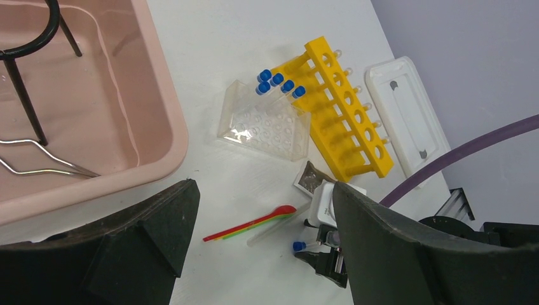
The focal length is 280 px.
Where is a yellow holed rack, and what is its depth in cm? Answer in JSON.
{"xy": [341, 149], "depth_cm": 49.0}
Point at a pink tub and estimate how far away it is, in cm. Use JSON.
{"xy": [103, 96], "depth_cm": 30.5}
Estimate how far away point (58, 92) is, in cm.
28.3
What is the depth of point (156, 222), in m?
0.099
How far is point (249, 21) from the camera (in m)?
0.452
